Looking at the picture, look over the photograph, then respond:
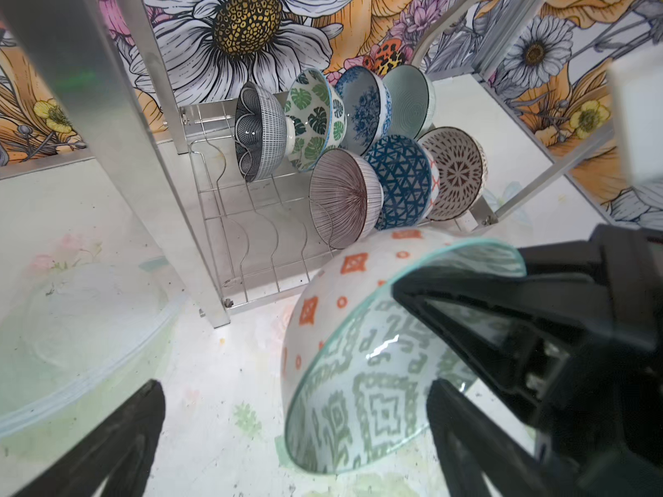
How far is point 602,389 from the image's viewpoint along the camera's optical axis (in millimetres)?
116

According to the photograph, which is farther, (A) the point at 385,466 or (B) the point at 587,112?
(B) the point at 587,112

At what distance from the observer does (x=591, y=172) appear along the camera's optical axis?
618 millimetres

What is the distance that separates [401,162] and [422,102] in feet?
0.35

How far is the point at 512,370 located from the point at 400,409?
0.195 feet

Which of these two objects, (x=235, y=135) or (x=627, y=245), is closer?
(x=627, y=245)

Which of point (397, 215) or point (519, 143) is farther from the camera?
point (519, 143)

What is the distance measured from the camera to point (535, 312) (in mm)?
116

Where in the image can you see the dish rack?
[254, 240]

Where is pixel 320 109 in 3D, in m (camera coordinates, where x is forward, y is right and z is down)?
(0.408, -0.020, -0.193)

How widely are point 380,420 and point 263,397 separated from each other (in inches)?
7.78

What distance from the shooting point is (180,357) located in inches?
12.03

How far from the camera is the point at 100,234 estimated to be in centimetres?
33.6

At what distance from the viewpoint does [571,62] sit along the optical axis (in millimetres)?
585

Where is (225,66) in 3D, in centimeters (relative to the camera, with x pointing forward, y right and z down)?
(40.7, -16.6, -26.4)

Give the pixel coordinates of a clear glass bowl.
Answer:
(52, 344)

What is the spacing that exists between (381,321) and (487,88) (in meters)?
0.70

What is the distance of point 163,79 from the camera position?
1.000 ft

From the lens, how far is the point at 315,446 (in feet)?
0.41
